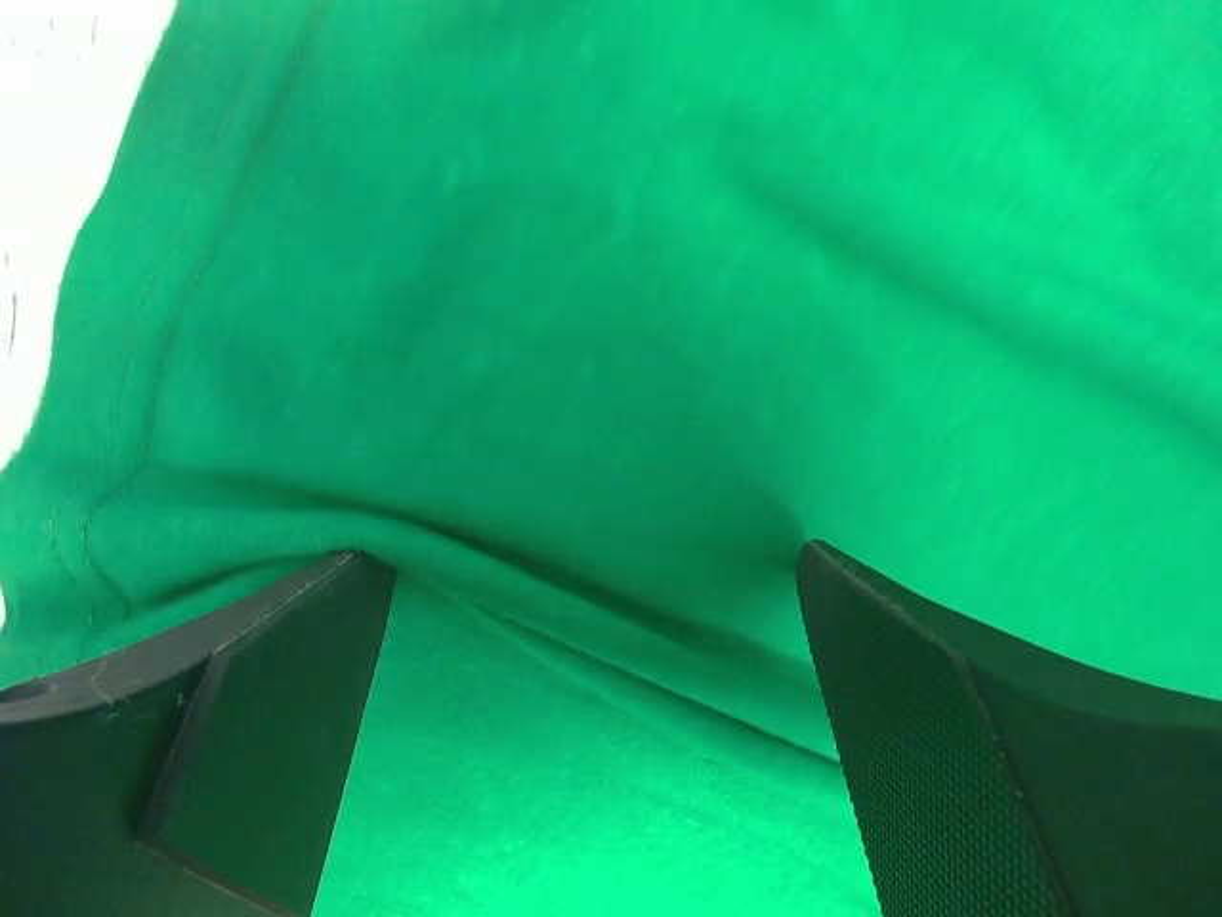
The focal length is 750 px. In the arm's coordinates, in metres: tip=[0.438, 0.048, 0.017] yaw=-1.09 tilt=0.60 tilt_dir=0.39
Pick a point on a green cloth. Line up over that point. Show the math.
Green cloth: pixel (566, 306)
Going straight down, the gripper lands at: (589, 556)
Offset right in the image ≈ -0.005 m
Offset up in the image ≈ 0.049 m
Image right, in the arm's axes = (cos(yaw), sin(yaw)) = (cos(-1.09), sin(-1.09)) = (0.462, -0.887)
Image up, in the arm's axes = (-sin(yaw), cos(yaw)) = (0.887, 0.462)
Move = offset right * image right + offset up * image up = -0.005 * (0.462, -0.887) + 0.049 * (0.887, 0.462) = (0.041, 0.027) m
Goal = tip + move = (0.438, 0.048) + (0.041, 0.027) = (0.479, 0.075) m
Length of the move = sqrt(0.041^2 + 0.027^2) = 0.049 m
Lined up to begin with (within 0.02 m)? 0.049 >= 0.02, so no
